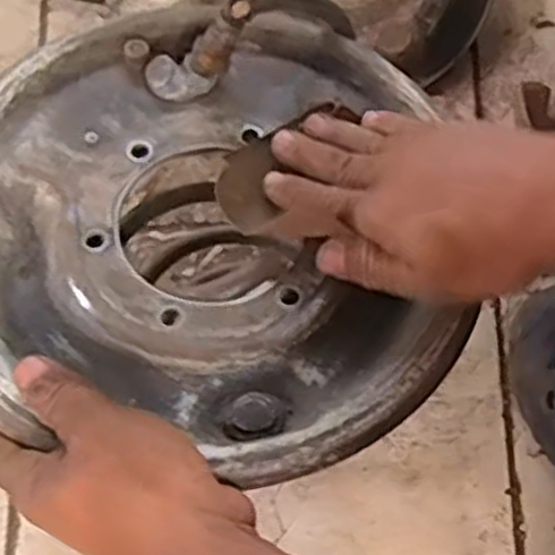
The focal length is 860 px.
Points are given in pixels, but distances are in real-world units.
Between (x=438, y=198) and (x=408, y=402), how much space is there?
9.3 cm

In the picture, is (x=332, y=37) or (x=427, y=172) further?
(x=332, y=37)

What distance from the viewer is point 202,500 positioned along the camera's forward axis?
1.092 ft

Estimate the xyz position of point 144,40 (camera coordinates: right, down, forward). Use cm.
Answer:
(-6.9, -12.5, 48.9)

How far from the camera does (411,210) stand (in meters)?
0.374

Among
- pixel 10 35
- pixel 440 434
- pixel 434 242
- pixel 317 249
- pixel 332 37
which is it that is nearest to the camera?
pixel 434 242

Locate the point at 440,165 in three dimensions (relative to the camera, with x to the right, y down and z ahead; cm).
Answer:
(7.0, -4.7, 36.9)

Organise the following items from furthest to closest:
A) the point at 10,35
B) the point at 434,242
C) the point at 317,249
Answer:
the point at 10,35
the point at 317,249
the point at 434,242

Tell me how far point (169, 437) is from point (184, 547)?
0.153 ft

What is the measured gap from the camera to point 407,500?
0.677 meters

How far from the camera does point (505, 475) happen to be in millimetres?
671

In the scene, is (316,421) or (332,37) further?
(332,37)

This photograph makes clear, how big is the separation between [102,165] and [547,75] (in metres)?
0.498

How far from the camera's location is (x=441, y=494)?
67.3 centimetres

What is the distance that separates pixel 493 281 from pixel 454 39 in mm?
492

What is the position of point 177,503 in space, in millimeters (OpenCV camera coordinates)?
(-38, 86, 326)

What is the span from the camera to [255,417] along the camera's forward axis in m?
0.402

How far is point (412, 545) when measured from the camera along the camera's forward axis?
0.664m

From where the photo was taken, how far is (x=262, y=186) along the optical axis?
449 mm

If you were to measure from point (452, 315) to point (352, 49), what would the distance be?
175 mm

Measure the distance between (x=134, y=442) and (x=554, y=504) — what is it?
44.1 centimetres

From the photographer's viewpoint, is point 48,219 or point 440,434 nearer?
point 48,219

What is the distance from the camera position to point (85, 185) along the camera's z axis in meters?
0.453
